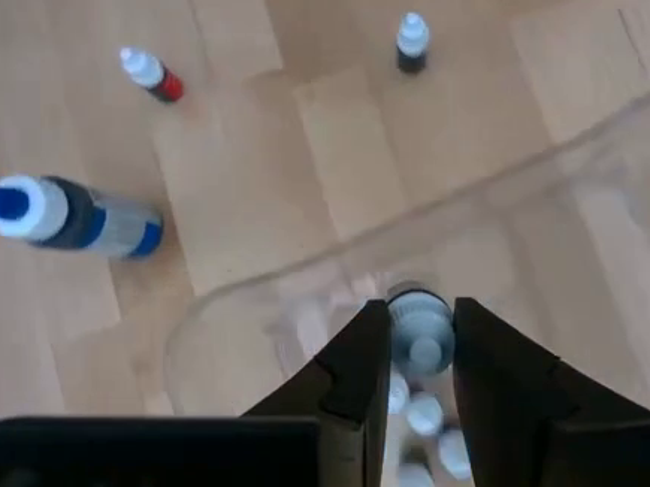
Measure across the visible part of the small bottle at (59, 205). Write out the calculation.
Real size ≈ 3.4 cm
Edges: (53, 249), (63, 179)
Size in pixels = √((63 − 53)² + (249 − 179)²) = 71 px
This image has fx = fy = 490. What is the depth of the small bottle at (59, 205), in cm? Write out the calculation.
Depth = focal length × real size ÷ size in pixels = 490 × 3.4 ÷ 71 = 23.5 cm
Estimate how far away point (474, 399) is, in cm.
8.3
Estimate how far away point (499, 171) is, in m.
0.322
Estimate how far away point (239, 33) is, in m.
0.352
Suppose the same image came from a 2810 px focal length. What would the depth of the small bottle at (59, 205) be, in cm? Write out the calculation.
Depth = focal length × real size ÷ size in pixels = 2810 × 3.4 ÷ 71 = 134.6 cm
